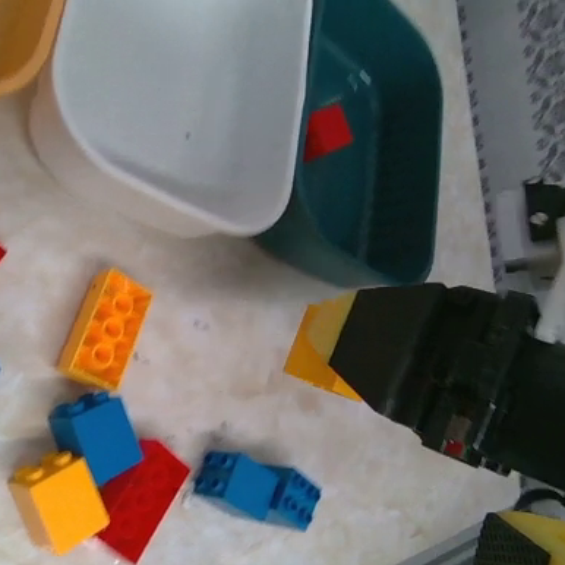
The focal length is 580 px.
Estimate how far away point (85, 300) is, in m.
0.340
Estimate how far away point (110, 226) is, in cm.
35.9
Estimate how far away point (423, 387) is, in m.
0.235
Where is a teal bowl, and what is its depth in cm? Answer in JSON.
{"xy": [403, 147], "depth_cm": 51.8}
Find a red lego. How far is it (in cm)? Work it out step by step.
Position in the image: (328, 128)
Opposite edges: (314, 110), (331, 152)
Size in pixels = sqrt((331 - 314)**2 + (152 - 110)**2) = 45 px
Physical size ~ 3.5 cm
Depth = focal length * physical size / size in pixels = 580 * 3.5 / 45 = 45.1 cm
